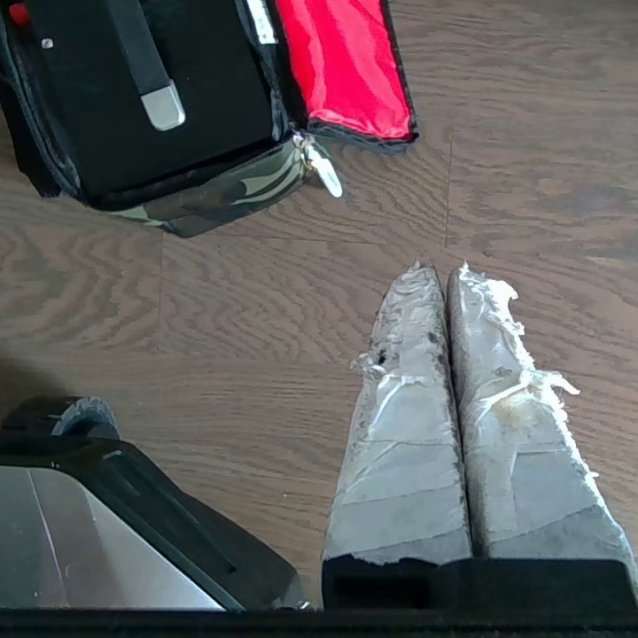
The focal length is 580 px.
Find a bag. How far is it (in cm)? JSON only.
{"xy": [175, 98], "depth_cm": 45.4}
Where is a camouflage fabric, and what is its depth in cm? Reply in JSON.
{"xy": [203, 206], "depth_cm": 50.8}
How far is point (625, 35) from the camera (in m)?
0.586
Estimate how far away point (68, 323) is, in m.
0.609
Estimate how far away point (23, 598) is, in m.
0.371
